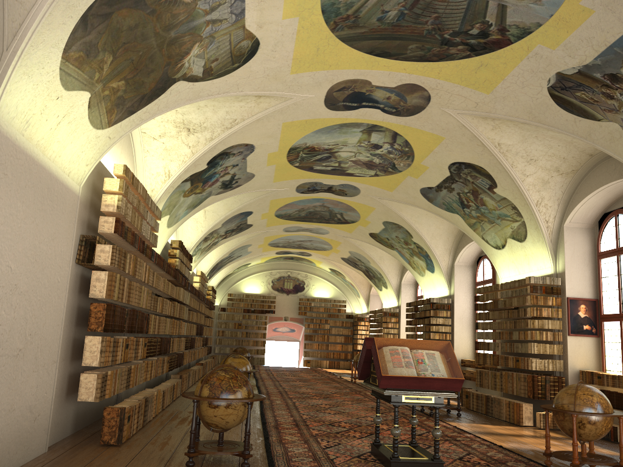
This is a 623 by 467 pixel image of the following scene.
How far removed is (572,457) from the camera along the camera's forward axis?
8.65 m

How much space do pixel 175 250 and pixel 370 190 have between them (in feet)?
23.8

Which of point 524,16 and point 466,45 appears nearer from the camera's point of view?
point 524,16

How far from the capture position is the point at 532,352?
13.8m

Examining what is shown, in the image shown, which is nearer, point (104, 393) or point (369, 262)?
point (104, 393)

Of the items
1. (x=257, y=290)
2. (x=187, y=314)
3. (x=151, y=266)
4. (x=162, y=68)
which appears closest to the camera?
(x=162, y=68)

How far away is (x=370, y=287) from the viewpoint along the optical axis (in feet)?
123

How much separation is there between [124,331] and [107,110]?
426 cm

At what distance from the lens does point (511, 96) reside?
1120 cm

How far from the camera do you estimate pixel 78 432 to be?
32.5 ft

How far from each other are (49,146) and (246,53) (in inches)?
154

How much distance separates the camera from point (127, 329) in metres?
10.6

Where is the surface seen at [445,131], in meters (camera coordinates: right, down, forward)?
(3.37, -2.85, 13.62)

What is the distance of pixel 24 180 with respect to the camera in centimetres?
679

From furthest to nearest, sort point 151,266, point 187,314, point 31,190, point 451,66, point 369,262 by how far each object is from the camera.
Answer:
1. point 369,262
2. point 187,314
3. point 151,266
4. point 451,66
5. point 31,190

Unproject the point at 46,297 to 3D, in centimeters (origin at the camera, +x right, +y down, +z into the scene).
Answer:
(-383, 76, 780)

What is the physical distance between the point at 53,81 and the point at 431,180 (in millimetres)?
12301

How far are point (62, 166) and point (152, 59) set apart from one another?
2.12 metres

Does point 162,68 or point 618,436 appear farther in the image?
point 618,436

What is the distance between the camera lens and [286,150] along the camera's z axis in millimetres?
15646

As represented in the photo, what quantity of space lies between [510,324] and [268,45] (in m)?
10.1

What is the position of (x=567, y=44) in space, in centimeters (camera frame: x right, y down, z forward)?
(437, -342, 922)

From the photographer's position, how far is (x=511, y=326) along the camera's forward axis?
15011mm
